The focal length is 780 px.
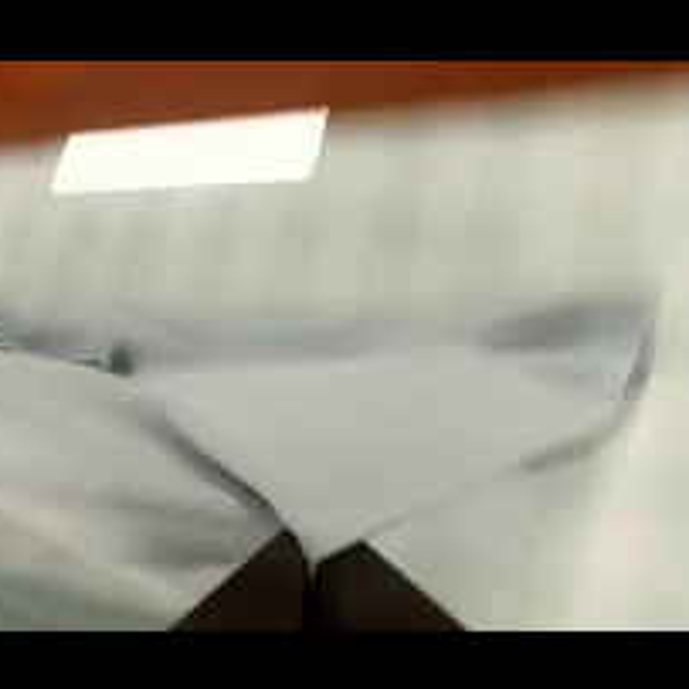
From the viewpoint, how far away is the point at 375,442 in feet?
1.786

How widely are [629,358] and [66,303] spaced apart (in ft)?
1.568

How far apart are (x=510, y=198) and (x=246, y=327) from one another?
8.88 inches

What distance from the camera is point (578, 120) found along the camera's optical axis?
1.910ft

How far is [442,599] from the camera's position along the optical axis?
517mm

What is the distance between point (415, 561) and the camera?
0.529m

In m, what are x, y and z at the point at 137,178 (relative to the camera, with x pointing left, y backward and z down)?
(0.192, -0.724, -0.154)

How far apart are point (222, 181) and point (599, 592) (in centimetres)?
44.7

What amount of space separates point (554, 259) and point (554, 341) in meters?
0.059

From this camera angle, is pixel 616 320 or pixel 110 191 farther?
pixel 110 191

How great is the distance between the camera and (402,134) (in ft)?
2.080

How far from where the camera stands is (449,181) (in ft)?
1.986

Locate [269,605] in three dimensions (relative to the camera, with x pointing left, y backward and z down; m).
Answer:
(0.013, -0.137, 0.047)

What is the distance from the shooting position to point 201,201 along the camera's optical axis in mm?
691

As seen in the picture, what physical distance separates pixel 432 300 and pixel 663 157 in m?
0.180

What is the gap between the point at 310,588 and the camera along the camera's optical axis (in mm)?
178

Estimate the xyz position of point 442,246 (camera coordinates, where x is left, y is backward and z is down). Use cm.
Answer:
(-7.3, -59.2, -7.3)

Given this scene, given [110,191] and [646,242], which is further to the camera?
[110,191]

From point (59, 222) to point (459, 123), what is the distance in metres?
0.386

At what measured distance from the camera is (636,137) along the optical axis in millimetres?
556

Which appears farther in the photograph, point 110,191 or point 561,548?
point 110,191
